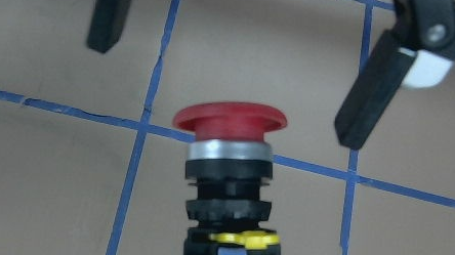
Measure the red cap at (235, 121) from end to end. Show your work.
Physical size ≈ 3.7 cm
Edge pixels: (173, 120), (286, 122)
Apparent size = sqrt((286 - 173)^2 + (122 - 120)^2) = 113 px
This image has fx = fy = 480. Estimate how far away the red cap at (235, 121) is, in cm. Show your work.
Distance = focal length * physical size / apparent size = 480 * 3.7 / 113 = 15.7 cm
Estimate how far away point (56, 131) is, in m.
0.493
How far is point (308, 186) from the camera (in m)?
0.509
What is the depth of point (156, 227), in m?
0.481
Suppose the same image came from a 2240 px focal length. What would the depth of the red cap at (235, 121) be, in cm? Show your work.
Distance = focal length * physical size / apparent size = 2240 * 3.7 / 113 = 73.3 cm
